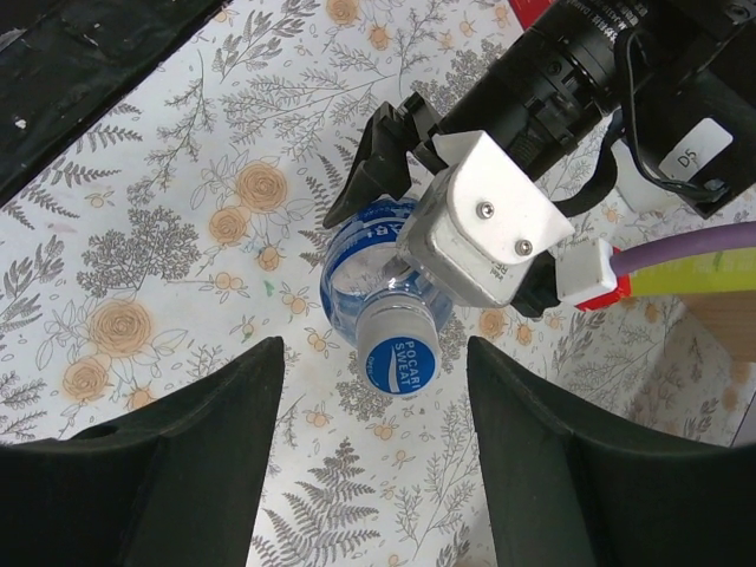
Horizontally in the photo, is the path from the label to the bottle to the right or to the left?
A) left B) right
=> A
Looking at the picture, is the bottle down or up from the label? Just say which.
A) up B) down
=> B
